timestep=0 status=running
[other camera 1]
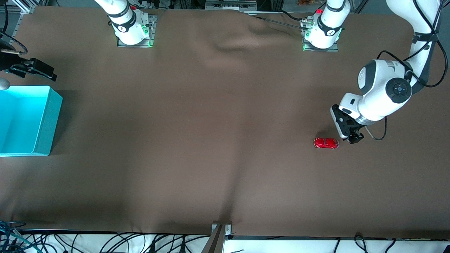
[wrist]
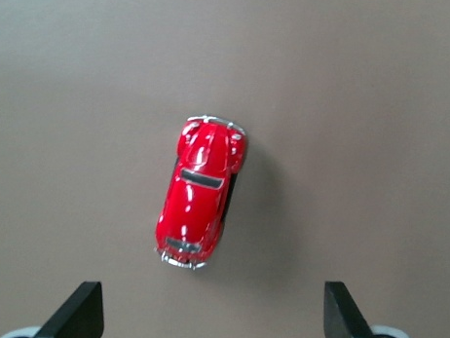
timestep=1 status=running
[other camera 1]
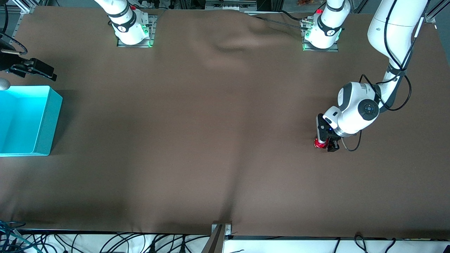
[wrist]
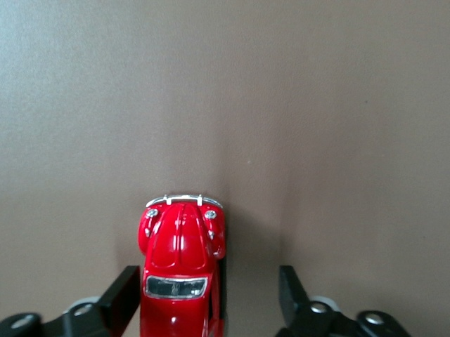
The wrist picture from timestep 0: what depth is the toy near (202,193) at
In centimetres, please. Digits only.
25.6
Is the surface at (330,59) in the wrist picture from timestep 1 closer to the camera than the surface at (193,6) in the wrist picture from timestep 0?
yes
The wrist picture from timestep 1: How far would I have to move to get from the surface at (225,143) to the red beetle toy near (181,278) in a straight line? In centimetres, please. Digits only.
7.5
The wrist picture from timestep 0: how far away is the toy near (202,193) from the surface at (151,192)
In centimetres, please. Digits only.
5.6
